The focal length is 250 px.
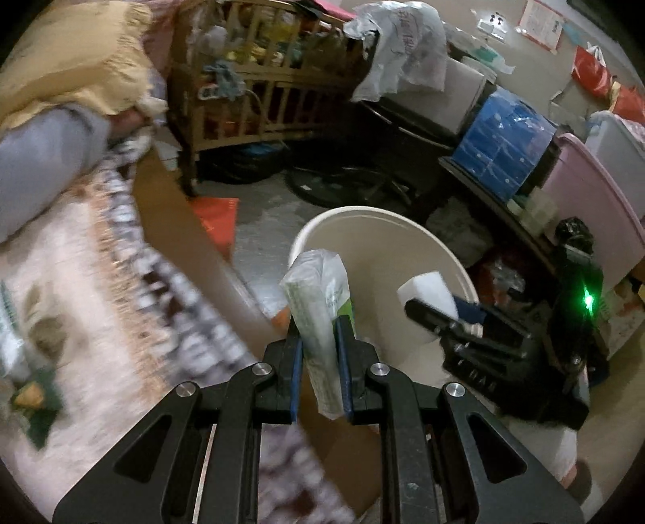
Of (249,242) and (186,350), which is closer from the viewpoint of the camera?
(186,350)

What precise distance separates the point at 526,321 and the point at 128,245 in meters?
0.391

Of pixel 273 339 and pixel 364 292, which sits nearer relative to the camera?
pixel 273 339

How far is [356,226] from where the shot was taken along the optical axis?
0.359 metres

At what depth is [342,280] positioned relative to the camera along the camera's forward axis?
0.130m

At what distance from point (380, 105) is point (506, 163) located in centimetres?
54.7

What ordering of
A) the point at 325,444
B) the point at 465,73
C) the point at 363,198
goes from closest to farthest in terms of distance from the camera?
the point at 325,444
the point at 465,73
the point at 363,198

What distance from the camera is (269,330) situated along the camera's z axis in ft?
0.667

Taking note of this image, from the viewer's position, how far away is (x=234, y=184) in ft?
3.384

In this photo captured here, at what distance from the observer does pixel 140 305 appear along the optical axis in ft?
0.561

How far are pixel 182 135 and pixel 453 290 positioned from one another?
1.103 meters

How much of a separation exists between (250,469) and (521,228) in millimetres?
926

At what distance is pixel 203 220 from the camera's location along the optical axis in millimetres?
723

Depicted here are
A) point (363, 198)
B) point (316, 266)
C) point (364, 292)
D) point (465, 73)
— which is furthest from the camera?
point (363, 198)

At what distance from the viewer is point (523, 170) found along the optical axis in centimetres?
57.1

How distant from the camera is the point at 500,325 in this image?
0.170 metres

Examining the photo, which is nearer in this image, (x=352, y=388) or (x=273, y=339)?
(x=352, y=388)

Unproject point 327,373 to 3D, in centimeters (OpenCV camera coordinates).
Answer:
(0.4, 5.1, 10.7)

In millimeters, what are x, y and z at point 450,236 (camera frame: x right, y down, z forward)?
(517, -106, 875)

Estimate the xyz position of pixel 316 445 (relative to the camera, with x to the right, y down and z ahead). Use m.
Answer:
(-0.002, 0.133, 0.146)

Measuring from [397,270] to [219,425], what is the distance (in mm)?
404

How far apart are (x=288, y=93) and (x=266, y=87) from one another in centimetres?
11.5

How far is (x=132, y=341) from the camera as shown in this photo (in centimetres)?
14.7
